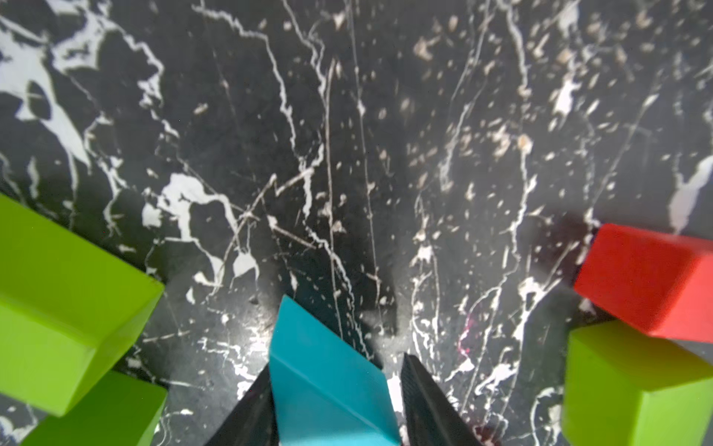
Query: Give the pixel coordinates of a teal triangle.
Result: [328, 387]
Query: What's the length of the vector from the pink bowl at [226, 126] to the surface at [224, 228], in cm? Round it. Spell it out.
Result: Not in the image.
